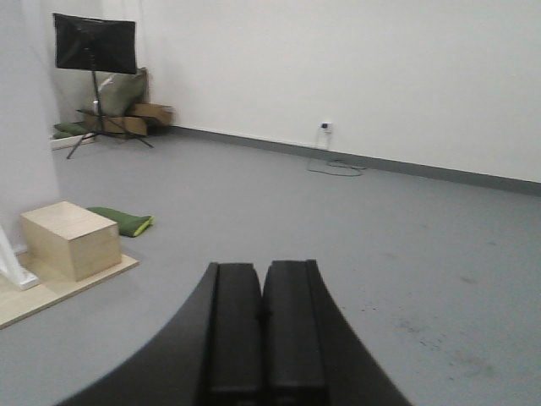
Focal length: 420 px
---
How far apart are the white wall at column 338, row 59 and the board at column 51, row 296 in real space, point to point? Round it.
Around 2.8 metres
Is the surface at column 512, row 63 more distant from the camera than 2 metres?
Yes
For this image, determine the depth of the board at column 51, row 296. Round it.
Around 1.7 metres
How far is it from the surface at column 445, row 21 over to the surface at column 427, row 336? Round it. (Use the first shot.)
Around 2.4 metres
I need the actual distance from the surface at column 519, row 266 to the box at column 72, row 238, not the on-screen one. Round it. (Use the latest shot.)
Around 2.1 metres
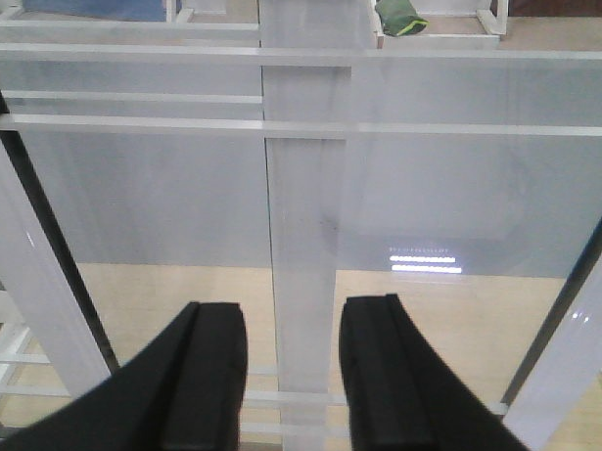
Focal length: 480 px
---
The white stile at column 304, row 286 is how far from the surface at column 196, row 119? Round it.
Around 0.3 metres
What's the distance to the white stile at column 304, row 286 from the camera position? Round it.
Around 0.6 metres
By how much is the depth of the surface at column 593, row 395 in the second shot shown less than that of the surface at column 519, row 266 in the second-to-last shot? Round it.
0.9 metres
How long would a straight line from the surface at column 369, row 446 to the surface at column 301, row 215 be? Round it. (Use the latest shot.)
Around 0.5 metres
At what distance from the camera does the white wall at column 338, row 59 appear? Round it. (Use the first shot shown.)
Around 3.6 metres
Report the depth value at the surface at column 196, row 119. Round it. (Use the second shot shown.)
Around 0.5 metres
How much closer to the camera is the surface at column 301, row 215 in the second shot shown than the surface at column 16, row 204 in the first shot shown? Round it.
1.5 metres
